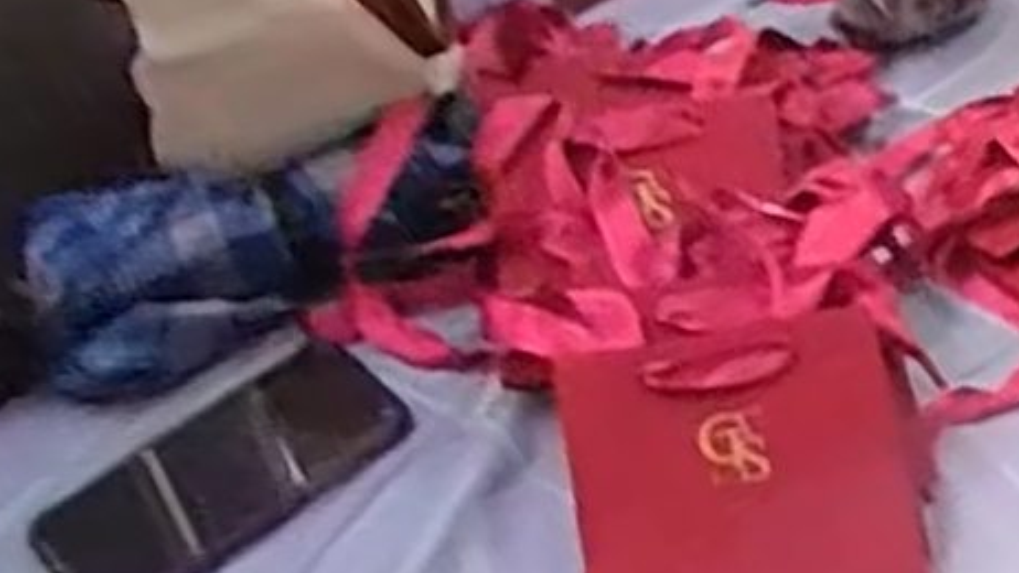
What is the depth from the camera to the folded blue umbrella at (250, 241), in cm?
80.1
